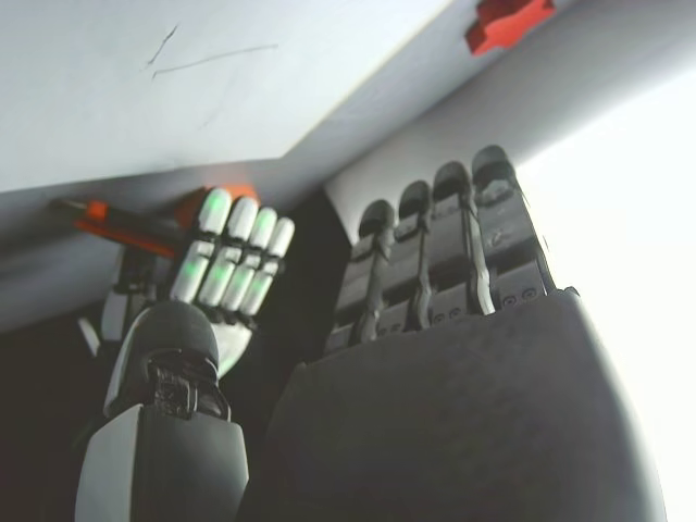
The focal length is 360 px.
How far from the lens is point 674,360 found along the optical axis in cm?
36.6

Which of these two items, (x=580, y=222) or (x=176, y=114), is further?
(x=580, y=222)

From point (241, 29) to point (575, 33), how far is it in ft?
0.95

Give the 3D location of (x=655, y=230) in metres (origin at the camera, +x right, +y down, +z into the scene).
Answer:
(0.267, -0.045, 0.334)

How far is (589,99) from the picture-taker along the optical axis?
0.31 meters

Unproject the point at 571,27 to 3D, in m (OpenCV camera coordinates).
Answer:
(0.170, -0.213, 0.300)

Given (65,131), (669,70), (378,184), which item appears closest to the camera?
(65,131)

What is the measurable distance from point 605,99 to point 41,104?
38.6cm

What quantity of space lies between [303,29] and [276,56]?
0.77 inches

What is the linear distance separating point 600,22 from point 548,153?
0.361 feet

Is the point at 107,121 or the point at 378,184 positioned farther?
the point at 378,184

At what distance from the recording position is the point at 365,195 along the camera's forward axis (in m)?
0.47

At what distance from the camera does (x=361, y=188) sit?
1.551 ft

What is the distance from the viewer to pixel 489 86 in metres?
0.35

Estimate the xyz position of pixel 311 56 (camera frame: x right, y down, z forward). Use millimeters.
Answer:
(-33, -122, 197)

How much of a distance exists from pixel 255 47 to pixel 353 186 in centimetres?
31.2

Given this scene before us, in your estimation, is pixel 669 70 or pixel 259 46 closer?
pixel 259 46

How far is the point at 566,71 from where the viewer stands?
31.4 cm

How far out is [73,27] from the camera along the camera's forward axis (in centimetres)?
11.6

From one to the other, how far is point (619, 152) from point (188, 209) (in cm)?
40.0

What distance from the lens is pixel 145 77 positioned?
15.5 cm

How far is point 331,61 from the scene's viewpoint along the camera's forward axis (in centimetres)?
21.1

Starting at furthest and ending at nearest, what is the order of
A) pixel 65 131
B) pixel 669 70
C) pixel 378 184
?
pixel 378 184 > pixel 669 70 > pixel 65 131
